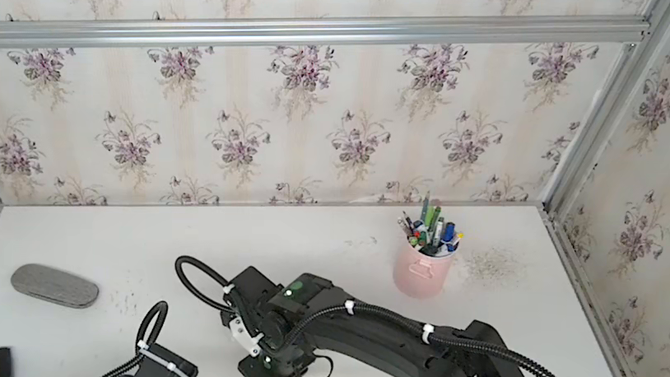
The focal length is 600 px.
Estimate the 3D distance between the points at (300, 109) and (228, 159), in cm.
17.2
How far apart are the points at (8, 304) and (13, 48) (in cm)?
43.6
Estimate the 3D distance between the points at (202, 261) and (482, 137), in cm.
66.5
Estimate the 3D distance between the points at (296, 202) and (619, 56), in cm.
61.9
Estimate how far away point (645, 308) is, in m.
1.02
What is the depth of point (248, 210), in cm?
123.7
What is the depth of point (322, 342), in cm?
67.5
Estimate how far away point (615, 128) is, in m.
1.09
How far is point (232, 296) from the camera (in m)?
0.78
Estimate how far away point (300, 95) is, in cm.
108.7
